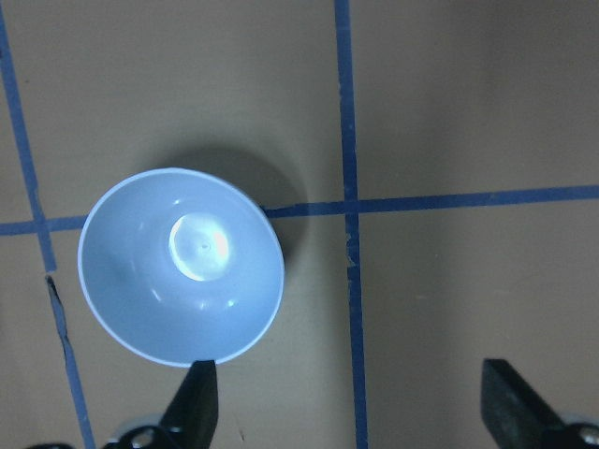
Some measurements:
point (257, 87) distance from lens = 30.3 centimetres
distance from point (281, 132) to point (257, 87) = 3.5 centimetres
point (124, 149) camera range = 32.2 centimetres
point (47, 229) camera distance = 34.3 centimetres
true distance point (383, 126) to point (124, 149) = 19.0 centimetres
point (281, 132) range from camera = 31.0 centimetres
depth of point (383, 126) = 30.5 centimetres
